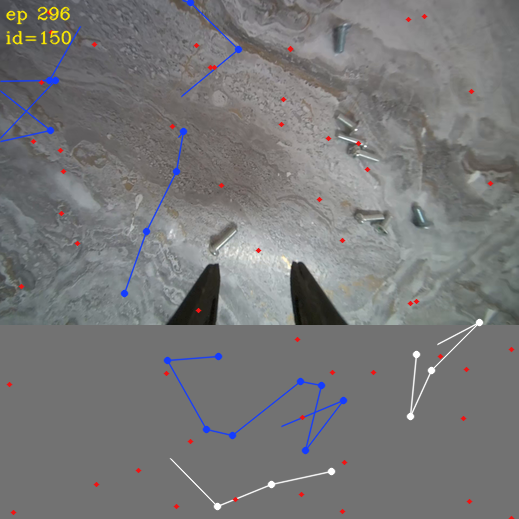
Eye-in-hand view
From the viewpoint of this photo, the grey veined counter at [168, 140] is 13 cm away.
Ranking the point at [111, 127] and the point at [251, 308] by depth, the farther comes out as the point at [251, 308].
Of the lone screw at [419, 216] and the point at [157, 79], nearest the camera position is the point at [157, 79].
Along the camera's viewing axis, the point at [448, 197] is 15 cm out.
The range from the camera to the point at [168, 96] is 12 cm.
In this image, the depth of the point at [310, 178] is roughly 14 cm.
